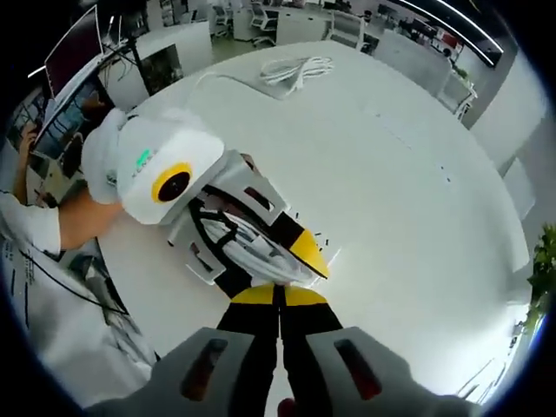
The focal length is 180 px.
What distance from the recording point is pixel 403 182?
237 millimetres

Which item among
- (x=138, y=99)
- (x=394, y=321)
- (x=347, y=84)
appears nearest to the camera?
(x=394, y=321)

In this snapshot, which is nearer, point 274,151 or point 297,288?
point 297,288

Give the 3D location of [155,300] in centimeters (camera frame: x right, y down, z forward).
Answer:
(-16.6, 12.6, 18.0)

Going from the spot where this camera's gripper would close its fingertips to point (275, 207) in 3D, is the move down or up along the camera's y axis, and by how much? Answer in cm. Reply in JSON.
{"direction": "up", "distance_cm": 5.5}

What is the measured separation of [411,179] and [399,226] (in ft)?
0.298

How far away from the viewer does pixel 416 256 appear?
7.70 inches

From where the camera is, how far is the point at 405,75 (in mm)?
403

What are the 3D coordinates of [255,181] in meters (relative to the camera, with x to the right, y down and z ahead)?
(-0.018, -0.020, 0.142)

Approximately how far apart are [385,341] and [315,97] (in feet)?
1.372

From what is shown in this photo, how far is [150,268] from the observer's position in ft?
0.643

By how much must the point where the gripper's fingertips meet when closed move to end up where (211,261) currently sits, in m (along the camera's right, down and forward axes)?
(-0.064, -0.012, 0.003)

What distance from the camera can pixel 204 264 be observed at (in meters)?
0.131

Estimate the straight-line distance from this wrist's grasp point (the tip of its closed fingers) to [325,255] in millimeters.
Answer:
86

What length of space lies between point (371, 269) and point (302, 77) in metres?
0.388

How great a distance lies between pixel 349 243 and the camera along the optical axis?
207 mm

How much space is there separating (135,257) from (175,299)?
93 mm

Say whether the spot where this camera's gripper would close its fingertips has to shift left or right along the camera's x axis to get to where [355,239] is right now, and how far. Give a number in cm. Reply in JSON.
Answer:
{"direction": "right", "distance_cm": 8.2}

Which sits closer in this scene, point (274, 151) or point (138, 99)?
point (274, 151)

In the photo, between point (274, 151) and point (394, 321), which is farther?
point (274, 151)

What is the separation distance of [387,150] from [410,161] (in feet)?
0.159

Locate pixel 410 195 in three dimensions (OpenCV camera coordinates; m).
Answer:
(0.201, -0.017, 0.230)

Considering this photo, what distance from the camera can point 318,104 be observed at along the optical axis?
300 mm

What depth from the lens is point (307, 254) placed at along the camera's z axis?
0.442ft

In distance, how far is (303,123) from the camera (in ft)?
0.915

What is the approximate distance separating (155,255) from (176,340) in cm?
11.9

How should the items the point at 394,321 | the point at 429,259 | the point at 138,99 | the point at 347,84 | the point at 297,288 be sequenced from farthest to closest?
the point at 138,99
the point at 347,84
the point at 429,259
the point at 394,321
the point at 297,288
